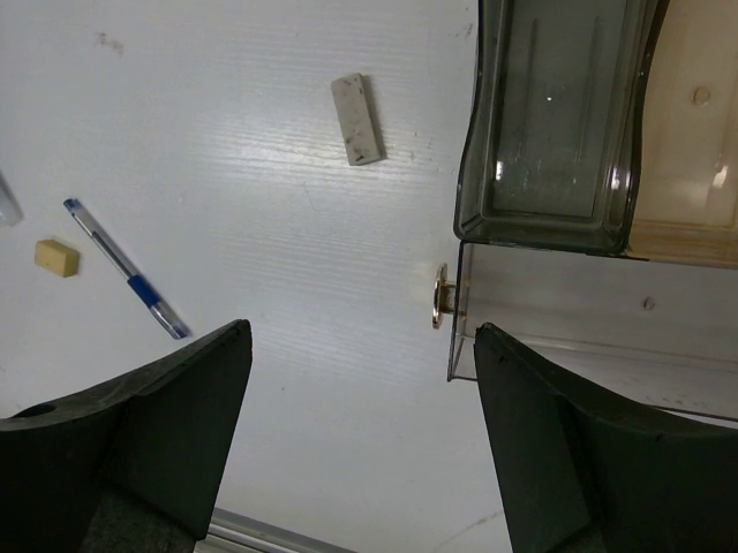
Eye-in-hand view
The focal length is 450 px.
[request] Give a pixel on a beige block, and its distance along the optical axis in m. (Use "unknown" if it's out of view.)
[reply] (358, 119), 0.284 m
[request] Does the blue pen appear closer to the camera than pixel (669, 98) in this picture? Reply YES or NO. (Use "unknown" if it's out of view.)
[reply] NO
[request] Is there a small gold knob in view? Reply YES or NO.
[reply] YES
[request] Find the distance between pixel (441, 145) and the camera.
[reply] 0.284 m
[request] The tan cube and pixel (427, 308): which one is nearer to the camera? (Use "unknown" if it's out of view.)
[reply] pixel (427, 308)
